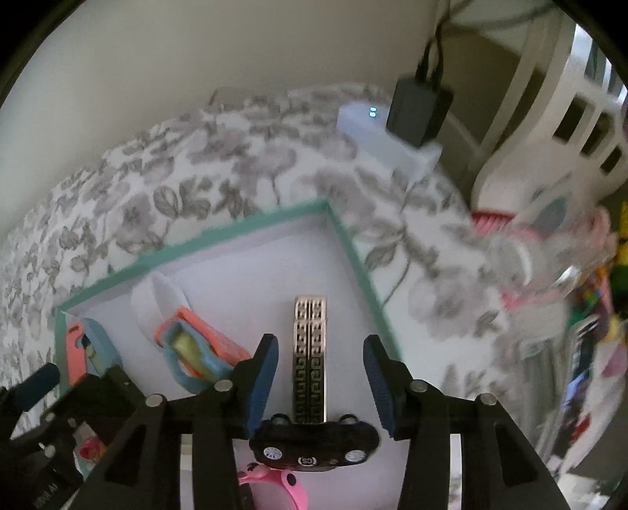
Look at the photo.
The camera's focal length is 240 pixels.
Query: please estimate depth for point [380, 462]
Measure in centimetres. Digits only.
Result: 12.6
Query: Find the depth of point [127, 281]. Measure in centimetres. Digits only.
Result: 15.9
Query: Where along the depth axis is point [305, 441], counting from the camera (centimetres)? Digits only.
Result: 11.0
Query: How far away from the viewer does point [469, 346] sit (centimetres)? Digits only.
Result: 15.8
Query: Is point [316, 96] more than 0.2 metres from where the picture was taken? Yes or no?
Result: yes
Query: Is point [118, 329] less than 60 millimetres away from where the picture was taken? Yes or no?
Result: no
